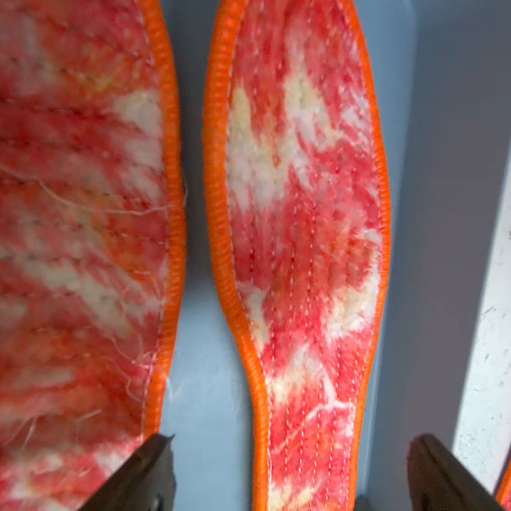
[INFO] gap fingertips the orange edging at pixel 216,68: 10.2 centimeters
